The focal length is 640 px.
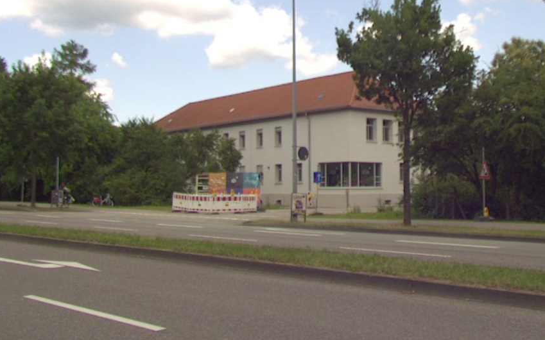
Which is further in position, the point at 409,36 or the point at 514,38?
the point at 514,38

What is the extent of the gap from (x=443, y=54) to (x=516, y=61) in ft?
31.4

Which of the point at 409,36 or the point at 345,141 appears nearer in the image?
the point at 409,36

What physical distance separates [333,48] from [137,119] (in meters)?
33.9

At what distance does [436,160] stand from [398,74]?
8450mm

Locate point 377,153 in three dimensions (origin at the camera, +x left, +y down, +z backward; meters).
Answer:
(-9.25, -1.42, -55.37)

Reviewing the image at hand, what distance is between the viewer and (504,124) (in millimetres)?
26544

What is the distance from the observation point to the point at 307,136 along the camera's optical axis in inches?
2262

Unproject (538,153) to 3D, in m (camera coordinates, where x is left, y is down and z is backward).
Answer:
(-11.39, -0.71, -26.52)

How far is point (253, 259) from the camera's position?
9.92 meters

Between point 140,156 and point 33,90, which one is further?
point 140,156

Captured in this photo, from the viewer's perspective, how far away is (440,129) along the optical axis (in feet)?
92.4

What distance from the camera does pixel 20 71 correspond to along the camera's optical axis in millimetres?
43954

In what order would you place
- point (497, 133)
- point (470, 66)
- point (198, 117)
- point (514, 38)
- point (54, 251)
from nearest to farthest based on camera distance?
point (54, 251), point (470, 66), point (497, 133), point (514, 38), point (198, 117)

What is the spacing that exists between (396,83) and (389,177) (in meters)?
34.8

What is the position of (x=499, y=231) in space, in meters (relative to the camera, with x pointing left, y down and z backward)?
(-7.13, 1.87, -19.55)

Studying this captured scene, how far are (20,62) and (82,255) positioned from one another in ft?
115

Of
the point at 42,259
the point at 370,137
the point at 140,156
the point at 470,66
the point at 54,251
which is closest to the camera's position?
the point at 42,259

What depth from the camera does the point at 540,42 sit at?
3029cm

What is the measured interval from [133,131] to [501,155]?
119 ft

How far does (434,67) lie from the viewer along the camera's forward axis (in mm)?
21761

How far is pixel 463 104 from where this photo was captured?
23.3 m

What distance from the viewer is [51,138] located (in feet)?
140
